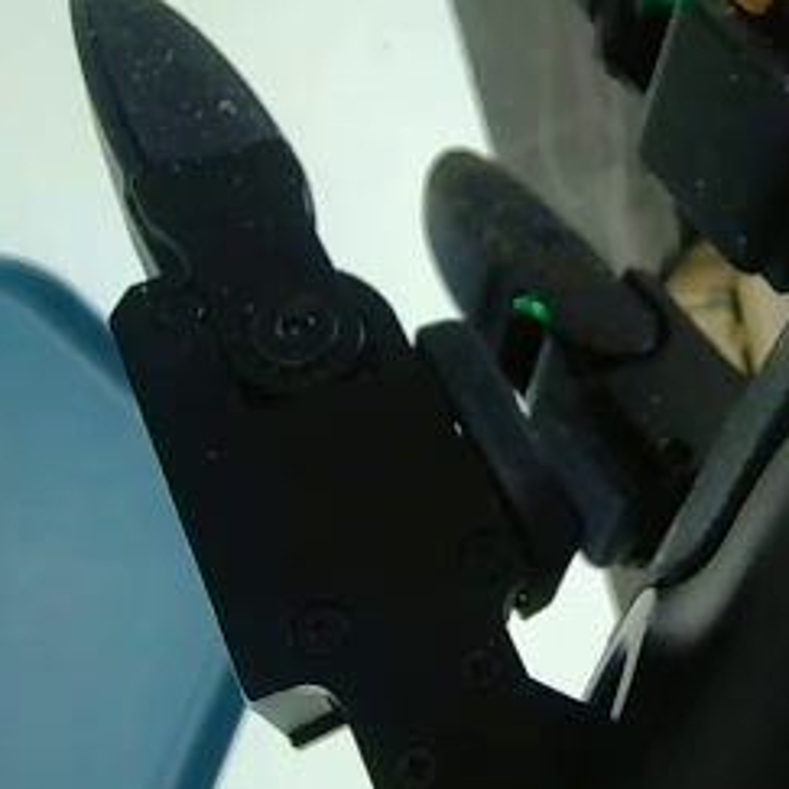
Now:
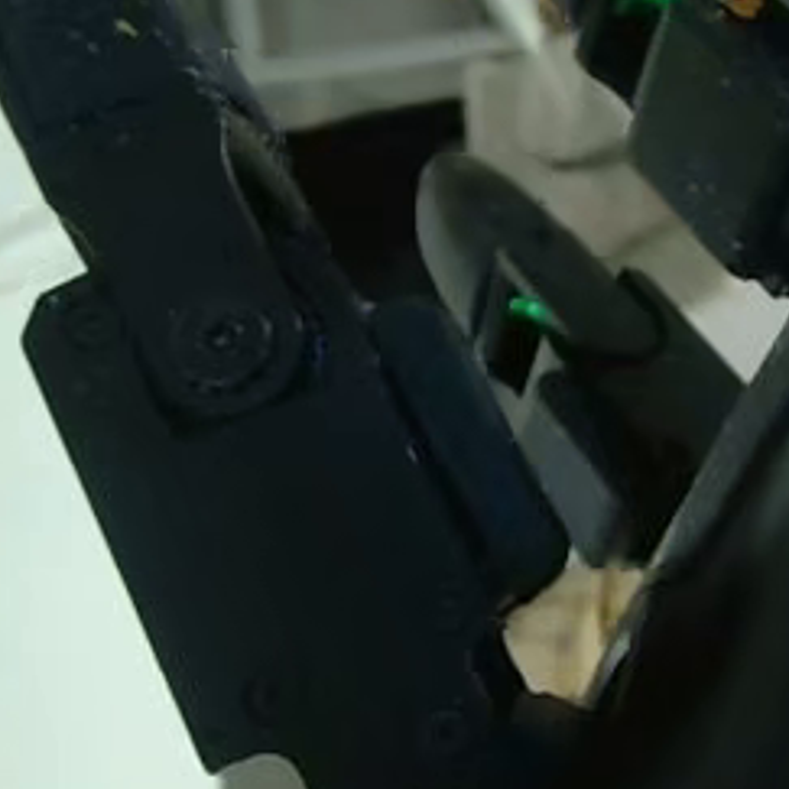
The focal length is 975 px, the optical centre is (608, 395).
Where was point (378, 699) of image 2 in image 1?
on the gripper
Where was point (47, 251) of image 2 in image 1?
out of view
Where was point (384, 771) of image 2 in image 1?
on the gripper
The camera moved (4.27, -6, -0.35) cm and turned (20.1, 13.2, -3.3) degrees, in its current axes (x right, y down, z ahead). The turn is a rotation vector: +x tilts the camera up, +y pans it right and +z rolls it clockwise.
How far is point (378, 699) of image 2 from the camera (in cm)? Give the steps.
Same point in image 1: it moves with the camera, so can't triangulate
Depth: about 6.8 cm
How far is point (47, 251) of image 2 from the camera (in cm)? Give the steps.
Same point in image 1: out of view, so can't triangulate
Depth: about 46.5 cm
